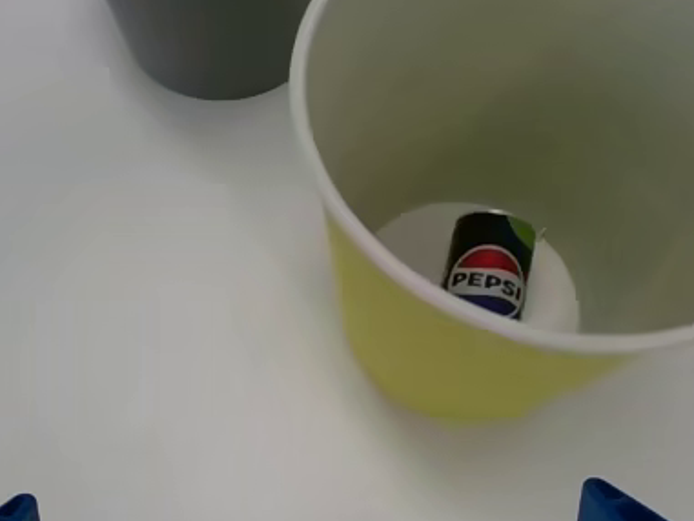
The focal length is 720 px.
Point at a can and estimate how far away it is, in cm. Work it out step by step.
Position in the image: (494, 261)
Opposite edges: (450, 252), (528, 270)
Size in the image = sqrt((528 - 450)^2 + (270 - 252)^2) = 80 px
Real size ≈ 4.6 cm
Depth = focal length * real size / size in the image = 720 * 4.6 / 80 = 41.4 cm
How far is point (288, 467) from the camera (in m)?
0.438
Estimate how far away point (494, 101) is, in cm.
40.0
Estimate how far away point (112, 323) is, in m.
0.473
